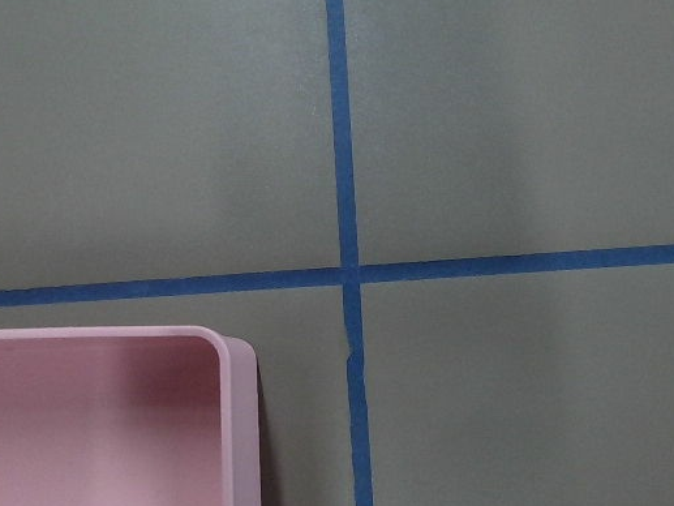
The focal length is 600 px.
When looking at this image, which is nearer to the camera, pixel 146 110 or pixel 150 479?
pixel 150 479

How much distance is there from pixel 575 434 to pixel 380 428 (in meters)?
0.104

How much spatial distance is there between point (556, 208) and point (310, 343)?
15.5cm

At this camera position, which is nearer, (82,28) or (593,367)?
(593,367)

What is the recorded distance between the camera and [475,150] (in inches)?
13.47

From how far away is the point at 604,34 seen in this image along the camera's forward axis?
0.344 m

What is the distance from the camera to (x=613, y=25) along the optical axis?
1.129 feet

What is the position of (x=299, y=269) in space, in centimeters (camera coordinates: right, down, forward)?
(-2.2, 0.9, 34.2)

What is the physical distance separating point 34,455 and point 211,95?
23.2cm

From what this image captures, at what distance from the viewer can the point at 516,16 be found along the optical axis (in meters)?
0.348

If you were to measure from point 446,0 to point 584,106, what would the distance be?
9.8 cm

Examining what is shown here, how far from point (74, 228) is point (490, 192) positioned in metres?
0.241

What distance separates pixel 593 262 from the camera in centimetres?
33.3

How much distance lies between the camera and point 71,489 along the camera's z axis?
335 mm

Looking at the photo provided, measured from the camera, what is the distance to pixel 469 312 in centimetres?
33.4

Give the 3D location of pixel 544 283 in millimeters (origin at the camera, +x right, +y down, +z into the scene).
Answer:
(113, 17, 333)

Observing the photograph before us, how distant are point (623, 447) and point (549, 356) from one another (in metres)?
0.061

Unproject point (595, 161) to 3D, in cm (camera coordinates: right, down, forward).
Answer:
(14.2, -5.0, 33.8)

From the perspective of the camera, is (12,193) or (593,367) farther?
(12,193)

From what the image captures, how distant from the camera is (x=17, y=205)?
354 millimetres

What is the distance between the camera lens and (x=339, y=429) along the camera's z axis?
1.088 feet
